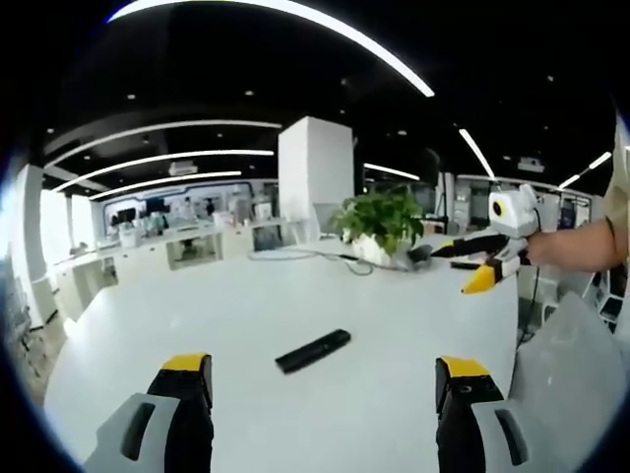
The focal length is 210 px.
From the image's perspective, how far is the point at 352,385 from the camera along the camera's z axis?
0.26 meters

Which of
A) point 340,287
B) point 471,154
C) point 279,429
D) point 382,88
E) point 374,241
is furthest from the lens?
point 471,154

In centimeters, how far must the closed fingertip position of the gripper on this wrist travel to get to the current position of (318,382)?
20.4

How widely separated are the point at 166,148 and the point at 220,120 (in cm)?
156.9

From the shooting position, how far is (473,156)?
356.1cm

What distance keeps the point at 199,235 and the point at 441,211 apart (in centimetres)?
276.4

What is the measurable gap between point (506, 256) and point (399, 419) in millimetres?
255

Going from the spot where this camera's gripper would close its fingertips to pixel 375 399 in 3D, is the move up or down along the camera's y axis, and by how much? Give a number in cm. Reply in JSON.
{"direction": "down", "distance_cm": 14.8}

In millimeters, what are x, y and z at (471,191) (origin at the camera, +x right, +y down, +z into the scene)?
(4114, -1808, 4709)

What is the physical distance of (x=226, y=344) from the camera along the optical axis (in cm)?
35.2

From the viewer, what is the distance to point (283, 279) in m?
0.71

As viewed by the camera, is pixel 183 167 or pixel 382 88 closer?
pixel 382 88

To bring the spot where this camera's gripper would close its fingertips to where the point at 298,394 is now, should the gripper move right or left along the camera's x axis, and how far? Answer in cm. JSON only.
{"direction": "left", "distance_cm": 3.7}

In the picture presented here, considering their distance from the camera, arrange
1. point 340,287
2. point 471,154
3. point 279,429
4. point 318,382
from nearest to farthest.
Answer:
point 279,429 < point 318,382 < point 340,287 < point 471,154

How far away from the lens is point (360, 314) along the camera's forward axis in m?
0.47

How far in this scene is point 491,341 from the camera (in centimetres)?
29.5

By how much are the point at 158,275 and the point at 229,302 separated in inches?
21.62

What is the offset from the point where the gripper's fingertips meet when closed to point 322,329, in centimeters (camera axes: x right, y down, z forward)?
(-0.7, 10.4, 28.9)

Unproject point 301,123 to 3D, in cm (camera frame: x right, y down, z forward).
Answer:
(-40.8, -213.3, 288.6)

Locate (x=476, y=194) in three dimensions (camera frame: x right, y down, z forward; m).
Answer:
(4.223, -1.700, 4.570)

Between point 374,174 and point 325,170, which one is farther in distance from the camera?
point 374,174

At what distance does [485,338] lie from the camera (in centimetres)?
30.9

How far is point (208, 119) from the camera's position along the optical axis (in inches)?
98.77

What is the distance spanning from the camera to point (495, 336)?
0.30 m

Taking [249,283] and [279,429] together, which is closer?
[279,429]

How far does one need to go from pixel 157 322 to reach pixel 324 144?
10.719 feet

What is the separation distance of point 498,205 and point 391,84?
2.81 metres
